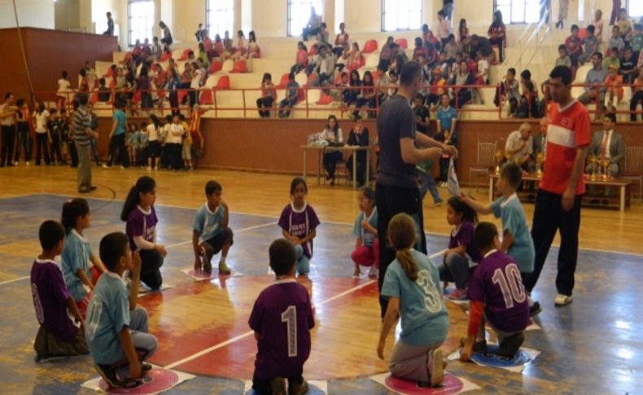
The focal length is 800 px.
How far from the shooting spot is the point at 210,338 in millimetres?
5832

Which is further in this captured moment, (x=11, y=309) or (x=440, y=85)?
(x=440, y=85)

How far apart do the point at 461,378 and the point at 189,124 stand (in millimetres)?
17594

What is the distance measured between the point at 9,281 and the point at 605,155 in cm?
1038

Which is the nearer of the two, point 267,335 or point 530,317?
point 267,335

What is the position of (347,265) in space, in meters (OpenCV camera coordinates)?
(0.28, 0.71, 8.48)

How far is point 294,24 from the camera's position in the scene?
27.0 m

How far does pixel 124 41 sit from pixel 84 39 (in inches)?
139

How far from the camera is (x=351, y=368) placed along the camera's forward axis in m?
5.17

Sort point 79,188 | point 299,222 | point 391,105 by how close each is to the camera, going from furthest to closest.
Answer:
point 79,188 > point 299,222 > point 391,105

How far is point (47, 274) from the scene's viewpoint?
528 centimetres

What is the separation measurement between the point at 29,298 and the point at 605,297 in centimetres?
508

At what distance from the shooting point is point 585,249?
31.1 feet

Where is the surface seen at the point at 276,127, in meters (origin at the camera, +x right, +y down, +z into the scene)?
(-1.14, -1.77, 20.25)

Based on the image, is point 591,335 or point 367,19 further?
point 367,19

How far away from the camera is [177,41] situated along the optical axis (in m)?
29.6

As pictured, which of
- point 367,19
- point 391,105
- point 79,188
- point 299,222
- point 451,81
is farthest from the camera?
point 367,19

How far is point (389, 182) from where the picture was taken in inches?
234

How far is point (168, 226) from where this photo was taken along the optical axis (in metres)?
11.2

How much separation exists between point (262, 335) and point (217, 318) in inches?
73.8

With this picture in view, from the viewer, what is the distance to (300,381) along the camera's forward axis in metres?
4.70

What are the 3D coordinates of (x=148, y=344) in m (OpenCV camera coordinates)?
(-1.06, 0.90, 4.92)

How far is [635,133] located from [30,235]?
10.9m
